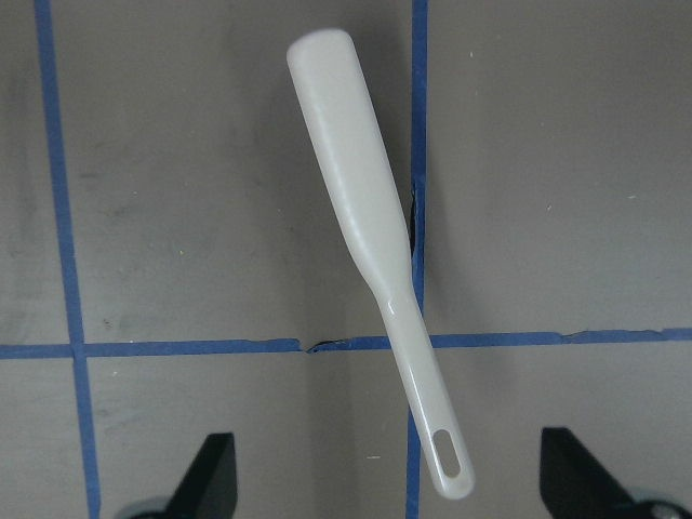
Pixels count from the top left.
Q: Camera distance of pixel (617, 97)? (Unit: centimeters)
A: 33.8 cm
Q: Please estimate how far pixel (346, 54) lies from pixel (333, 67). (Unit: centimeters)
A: 1.0 cm
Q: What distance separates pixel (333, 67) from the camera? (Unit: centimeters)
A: 27.6 cm
